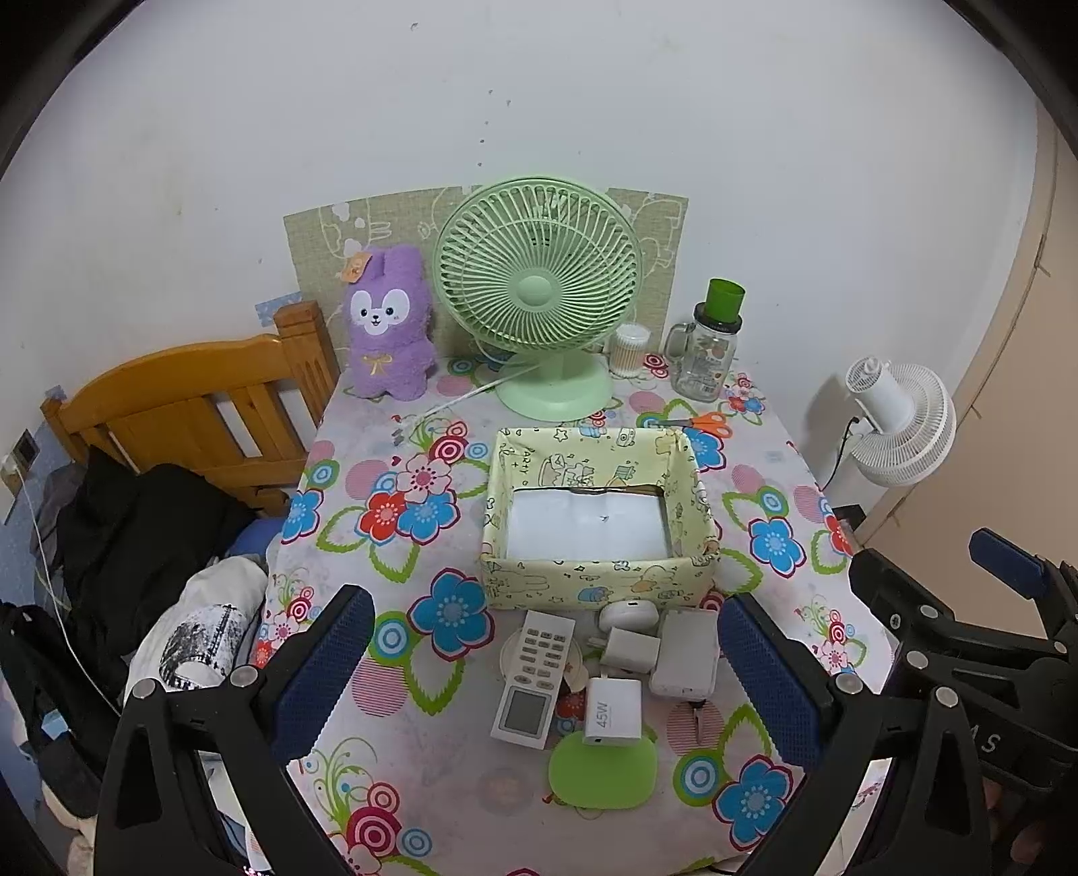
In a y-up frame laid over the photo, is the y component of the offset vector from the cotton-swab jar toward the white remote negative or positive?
negative
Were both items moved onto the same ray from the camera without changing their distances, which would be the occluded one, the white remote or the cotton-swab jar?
the cotton-swab jar
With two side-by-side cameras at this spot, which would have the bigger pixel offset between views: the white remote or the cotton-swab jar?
the white remote
